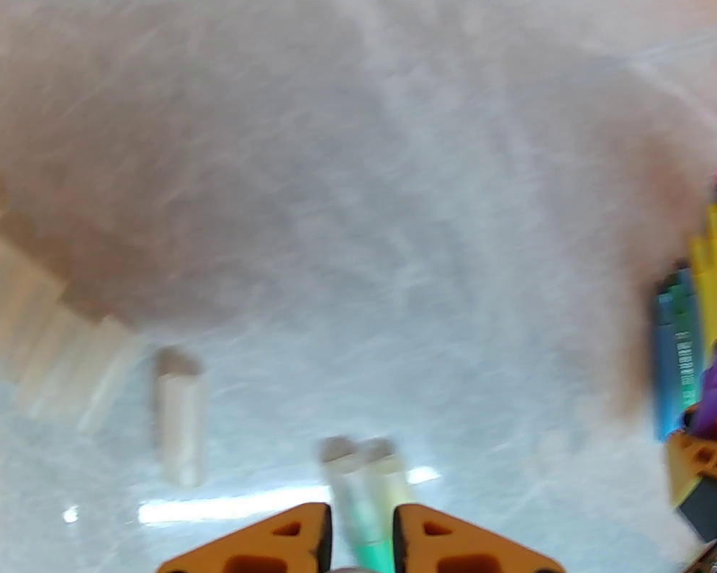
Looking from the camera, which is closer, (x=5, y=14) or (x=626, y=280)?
(x=5, y=14)

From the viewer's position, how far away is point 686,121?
0.884 ft

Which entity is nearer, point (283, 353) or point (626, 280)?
point (283, 353)

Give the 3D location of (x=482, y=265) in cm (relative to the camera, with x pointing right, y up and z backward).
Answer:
(5.1, 0.8, -19.5)

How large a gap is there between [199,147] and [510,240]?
131mm

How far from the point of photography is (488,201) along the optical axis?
0.194 m

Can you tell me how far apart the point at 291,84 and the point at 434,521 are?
0.141 metres

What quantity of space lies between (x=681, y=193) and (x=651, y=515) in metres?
0.246

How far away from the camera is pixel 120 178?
136mm

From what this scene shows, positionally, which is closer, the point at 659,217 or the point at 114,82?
the point at 114,82

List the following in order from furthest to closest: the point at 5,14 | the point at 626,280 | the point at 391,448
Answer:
the point at 626,280
the point at 391,448
the point at 5,14

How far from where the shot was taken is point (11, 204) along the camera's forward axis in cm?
12.1

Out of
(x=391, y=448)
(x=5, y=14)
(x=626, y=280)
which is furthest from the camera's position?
(x=626, y=280)

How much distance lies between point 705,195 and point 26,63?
1.338 ft

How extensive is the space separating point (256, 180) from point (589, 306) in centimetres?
17.3

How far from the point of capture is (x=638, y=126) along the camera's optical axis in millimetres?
240

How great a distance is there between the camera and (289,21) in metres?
0.154

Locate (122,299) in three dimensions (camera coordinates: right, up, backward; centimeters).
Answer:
(-7.4, -0.4, -14.0)

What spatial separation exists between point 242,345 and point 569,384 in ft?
0.533

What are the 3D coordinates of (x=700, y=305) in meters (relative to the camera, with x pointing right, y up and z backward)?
(0.236, -0.015, -0.268)

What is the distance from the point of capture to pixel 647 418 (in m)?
0.265

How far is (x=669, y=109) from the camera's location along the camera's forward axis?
257 millimetres

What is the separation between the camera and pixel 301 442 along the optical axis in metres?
0.168
